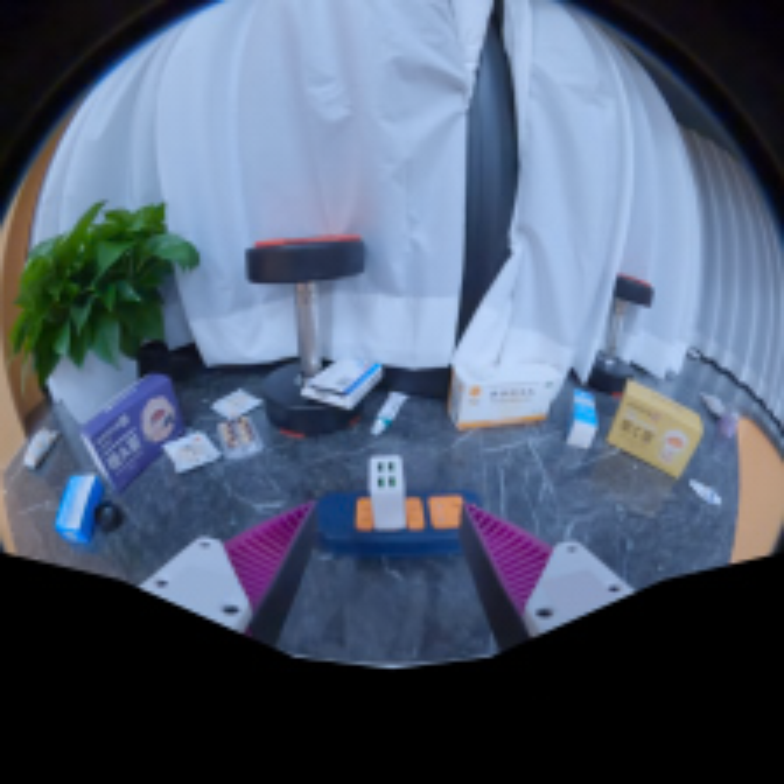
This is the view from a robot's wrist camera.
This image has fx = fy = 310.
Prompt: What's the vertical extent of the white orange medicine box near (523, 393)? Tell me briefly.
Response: I'd say 8.0 cm.

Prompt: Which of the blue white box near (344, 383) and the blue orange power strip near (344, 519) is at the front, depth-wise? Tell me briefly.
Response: The blue orange power strip is nearer the lens.

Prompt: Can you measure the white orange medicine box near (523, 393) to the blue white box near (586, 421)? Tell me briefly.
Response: ~11.4 cm

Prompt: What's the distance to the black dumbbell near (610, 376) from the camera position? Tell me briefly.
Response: About 55.8 cm.

